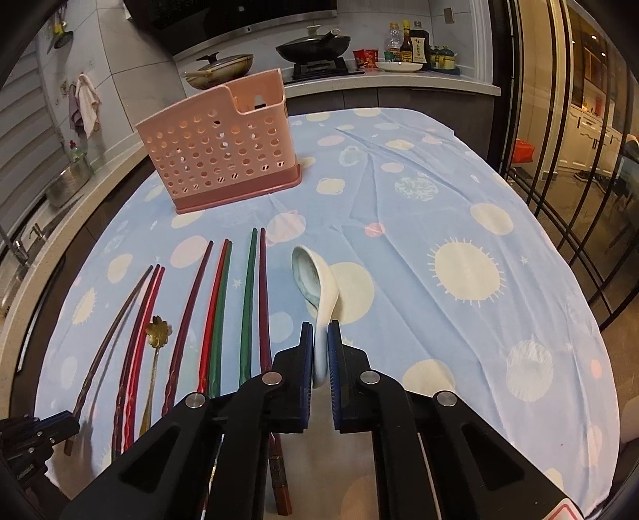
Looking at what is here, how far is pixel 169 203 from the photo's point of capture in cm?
33.1

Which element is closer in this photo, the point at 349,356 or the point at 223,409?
the point at 223,409

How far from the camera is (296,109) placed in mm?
713

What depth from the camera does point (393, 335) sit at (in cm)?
15.3

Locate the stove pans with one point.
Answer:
[312, 46]

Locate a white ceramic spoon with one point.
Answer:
(315, 288)

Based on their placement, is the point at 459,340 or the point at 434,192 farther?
the point at 434,192

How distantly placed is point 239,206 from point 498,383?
306 millimetres

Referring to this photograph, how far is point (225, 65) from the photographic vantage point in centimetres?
69.0

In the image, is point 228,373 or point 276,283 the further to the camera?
point 276,283

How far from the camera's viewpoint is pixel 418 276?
17.9 cm

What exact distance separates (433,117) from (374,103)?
0.237 metres

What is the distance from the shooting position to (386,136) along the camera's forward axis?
36.5 centimetres

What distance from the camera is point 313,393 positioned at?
135 mm

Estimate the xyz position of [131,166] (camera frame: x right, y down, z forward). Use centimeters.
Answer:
(-57.9, -31.3, 54.0)

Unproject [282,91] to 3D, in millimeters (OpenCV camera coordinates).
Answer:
(-45, -208, 235)

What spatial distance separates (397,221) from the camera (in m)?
0.222

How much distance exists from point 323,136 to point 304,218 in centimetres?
23.8

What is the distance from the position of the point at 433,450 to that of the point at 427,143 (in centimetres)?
40.4
